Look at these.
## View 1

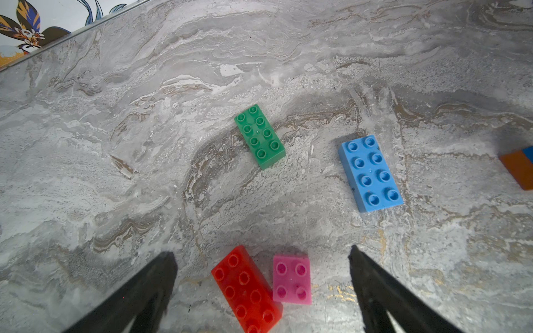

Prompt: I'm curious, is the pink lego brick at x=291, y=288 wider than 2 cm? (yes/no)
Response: yes

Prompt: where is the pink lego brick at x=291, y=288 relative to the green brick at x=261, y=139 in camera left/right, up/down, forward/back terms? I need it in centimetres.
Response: right 2.5 cm, down 12.1 cm, back 4.7 cm

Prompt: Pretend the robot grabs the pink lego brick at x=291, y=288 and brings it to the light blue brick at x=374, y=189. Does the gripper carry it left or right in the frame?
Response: right

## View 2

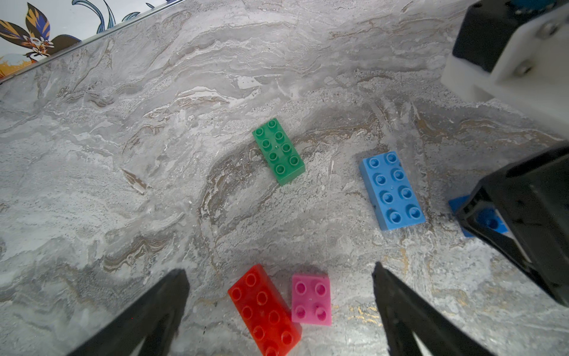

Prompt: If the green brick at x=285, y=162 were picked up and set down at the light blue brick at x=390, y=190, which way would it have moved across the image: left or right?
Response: right

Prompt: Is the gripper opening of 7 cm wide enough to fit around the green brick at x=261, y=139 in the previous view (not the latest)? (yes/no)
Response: yes

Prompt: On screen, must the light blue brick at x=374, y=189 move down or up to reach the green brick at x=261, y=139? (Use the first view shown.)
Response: up

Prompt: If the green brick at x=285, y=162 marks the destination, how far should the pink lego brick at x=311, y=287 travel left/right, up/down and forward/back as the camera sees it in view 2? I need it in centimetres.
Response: left 2.0 cm, up 9.8 cm, forward 4.1 cm

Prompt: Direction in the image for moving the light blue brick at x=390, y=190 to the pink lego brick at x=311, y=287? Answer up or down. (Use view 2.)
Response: down

